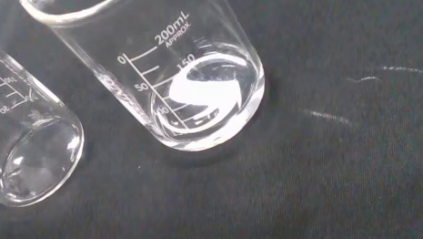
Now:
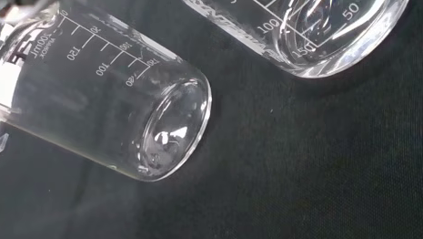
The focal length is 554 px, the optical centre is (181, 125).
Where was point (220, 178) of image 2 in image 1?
[86, 216]
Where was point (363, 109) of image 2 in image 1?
[214, 185]
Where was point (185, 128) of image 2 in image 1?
[54, 163]
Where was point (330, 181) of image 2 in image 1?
[184, 235]
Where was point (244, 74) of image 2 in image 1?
[116, 128]
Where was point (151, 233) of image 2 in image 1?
out of view
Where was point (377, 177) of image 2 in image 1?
out of view
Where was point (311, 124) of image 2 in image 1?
[173, 187]
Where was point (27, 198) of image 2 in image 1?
out of view
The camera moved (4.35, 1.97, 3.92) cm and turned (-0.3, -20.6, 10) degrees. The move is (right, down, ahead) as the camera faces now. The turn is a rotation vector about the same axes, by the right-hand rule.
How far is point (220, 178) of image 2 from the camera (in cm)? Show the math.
In image 1: (86, 216)
Lens distortion: small
Corrected for the turn = (86, 216) rotated by (0.3, 20.6, -10) degrees = (304, 211)
Disparity in x = 304 - 220 = 84 px
Pixels from centre = 304 - 181 = 123 px
Depth = (focal length * move right - pixels from centre * move ahead) / disparity = (554 * 4.35 - 123 * 3.92) / 84 = (2409.9 - 482.16) / 84 = 1927.74 / 84 = 22.9 cm
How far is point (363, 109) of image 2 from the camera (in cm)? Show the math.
In image 1: (214, 185)
Lens distortion: small
Corrected for the turn = (214, 185) rotated by (0.3, 20.6, -10) degrees = (438, 162)
Disparity in x = 438 - 363 = 75 px
Pixels from centre = 438 - 181 = 257 px
Depth = (focal length * move right - pixels from centre * move ahead) / disparity = (554 * 4.35 - 257 * 3.92) / 75 = (2409.9 - 1007.44) / 75 = 1402.46 / 75 = 18.7 cm
